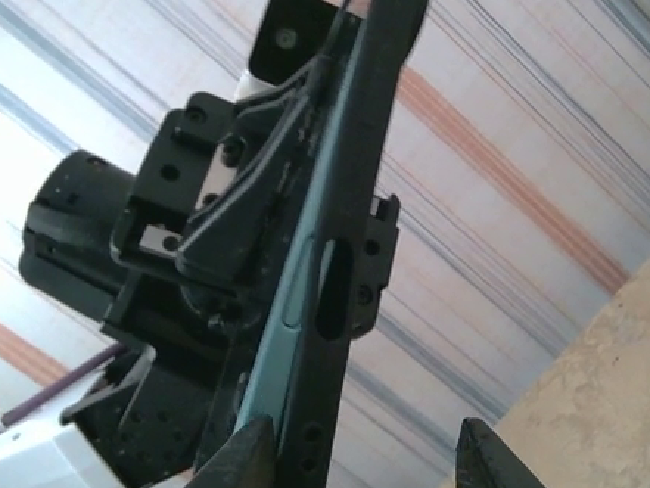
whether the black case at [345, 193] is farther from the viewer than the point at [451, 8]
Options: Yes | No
No

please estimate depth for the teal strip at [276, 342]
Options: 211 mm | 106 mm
106 mm

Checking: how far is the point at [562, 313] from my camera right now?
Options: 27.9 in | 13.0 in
27.9 in

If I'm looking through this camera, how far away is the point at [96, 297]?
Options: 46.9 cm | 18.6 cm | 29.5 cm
29.5 cm

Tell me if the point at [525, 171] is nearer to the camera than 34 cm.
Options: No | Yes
No

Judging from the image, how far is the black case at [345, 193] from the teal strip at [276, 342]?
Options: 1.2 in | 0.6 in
1.2 in

